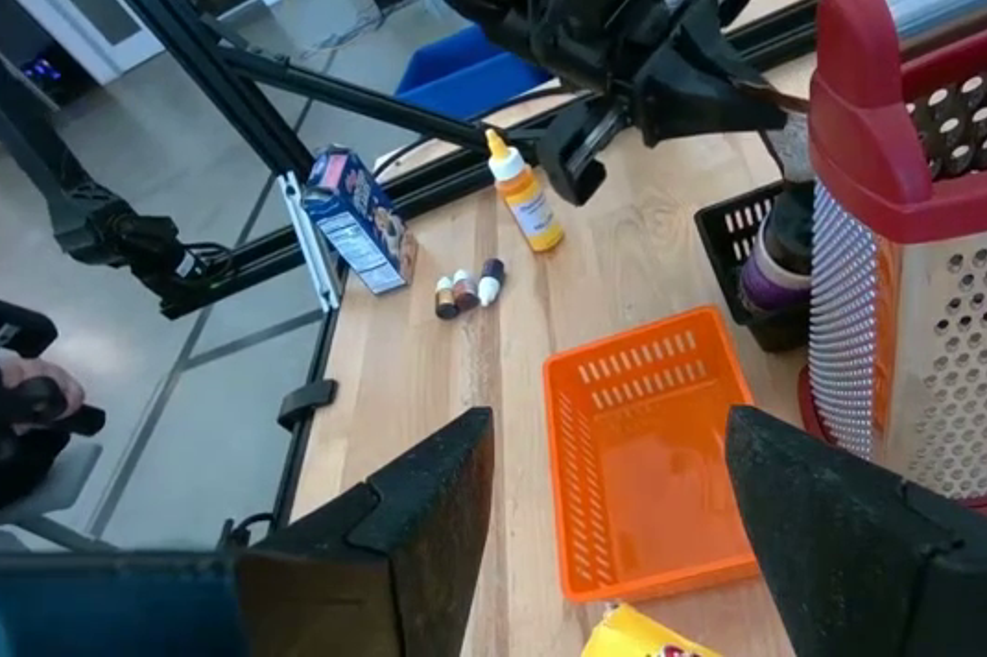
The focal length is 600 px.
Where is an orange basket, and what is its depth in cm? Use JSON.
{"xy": [644, 388], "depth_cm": 39.0}
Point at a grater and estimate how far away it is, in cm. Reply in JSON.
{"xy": [976, 139], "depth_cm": 24.6}
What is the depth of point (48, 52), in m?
4.650
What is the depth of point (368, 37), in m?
3.926
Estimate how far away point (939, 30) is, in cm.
16.0
